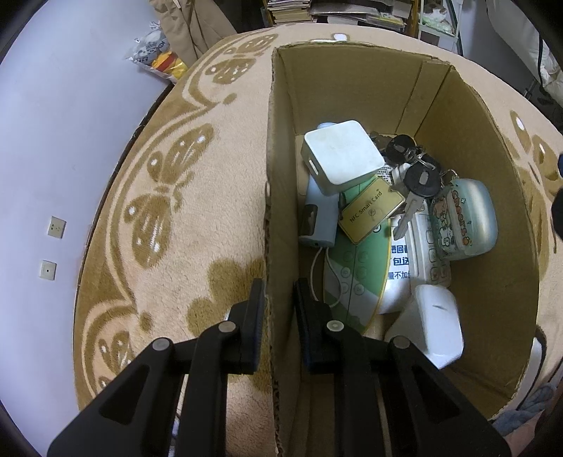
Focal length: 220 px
- Find a patterned blanket and give the pixel.
= <197, 218>
- Where in the image do you see a cardboard box, and how far from the camera (in millimetres)?
= <352, 81>, 135 mm
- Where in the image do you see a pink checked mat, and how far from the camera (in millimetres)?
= No pink checked mat in this image
